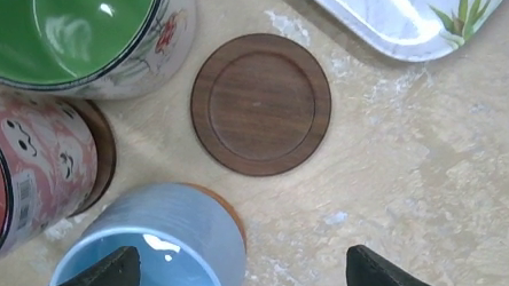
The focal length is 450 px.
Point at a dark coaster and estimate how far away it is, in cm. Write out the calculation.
Position in the image: (259, 103)
Opposite edges: (261, 34), (261, 175)
Size in the image = 175 - 34 = 141 px
Real size ~ 8.9 cm
Distance = focal length * real size / size in the image = 450 * 8.9 / 141 = 28.4 cm
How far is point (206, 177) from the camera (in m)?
0.304
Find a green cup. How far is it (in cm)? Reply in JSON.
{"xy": [69, 10], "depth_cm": 26.9}
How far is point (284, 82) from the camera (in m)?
0.286
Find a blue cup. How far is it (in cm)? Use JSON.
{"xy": [186, 237], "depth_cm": 22.4}
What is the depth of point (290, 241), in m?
0.314
